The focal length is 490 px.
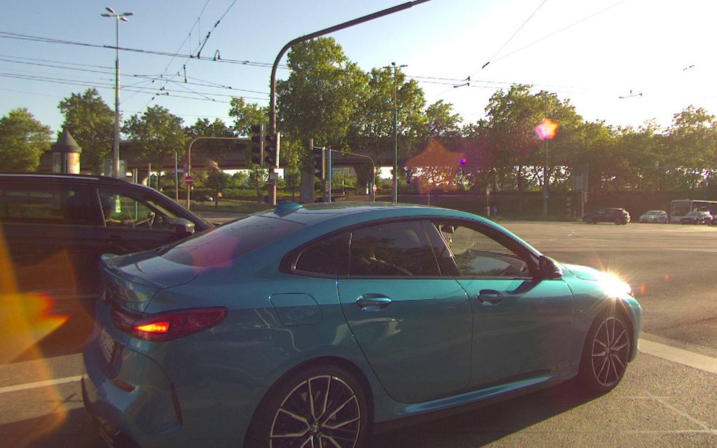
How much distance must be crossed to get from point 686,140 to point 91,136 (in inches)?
3577

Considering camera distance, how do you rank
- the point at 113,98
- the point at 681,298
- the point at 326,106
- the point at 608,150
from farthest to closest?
the point at 608,150 → the point at 326,106 → the point at 113,98 → the point at 681,298

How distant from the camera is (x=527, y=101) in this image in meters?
67.6

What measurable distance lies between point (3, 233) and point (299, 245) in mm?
3427

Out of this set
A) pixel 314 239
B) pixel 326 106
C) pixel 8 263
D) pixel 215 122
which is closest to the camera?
pixel 314 239

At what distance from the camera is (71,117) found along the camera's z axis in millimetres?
65986

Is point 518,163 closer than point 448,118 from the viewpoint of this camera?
Yes

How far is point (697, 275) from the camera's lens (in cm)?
1038

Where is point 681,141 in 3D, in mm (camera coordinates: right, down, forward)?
(51858, -12703, 79331)

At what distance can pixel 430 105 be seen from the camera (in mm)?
77324

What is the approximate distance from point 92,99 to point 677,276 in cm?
7450

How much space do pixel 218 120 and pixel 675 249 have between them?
1940 inches

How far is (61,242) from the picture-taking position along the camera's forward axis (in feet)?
15.2

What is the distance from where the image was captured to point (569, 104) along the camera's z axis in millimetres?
78135

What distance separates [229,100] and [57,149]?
948 inches

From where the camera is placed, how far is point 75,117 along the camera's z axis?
6508 cm

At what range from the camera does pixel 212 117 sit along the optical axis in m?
55.4

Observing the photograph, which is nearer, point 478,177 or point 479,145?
point 479,145

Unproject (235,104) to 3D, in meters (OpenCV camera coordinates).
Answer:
(-13.35, -12.51, 52.66)

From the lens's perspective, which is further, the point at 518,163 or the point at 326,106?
the point at 518,163

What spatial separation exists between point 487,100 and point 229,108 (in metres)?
39.9

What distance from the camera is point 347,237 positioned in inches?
112

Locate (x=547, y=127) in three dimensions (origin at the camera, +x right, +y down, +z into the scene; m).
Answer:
(25.84, -12.74, 67.07)
